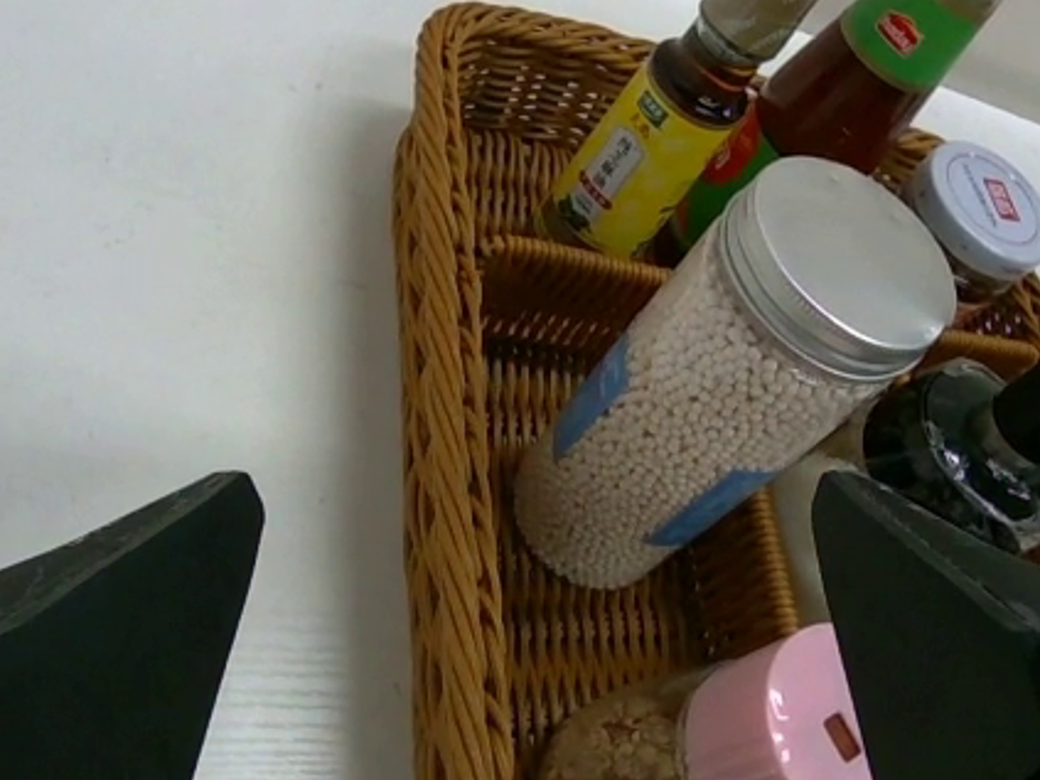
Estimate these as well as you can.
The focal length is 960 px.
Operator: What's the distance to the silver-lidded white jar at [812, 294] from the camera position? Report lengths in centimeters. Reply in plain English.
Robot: 20.8 centimeters from the camera.
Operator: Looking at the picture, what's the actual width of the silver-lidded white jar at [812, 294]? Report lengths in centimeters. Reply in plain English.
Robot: Probably around 5.4 centimeters.
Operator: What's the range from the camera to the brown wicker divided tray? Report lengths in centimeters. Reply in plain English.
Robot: 34.2 centimeters, roughly.
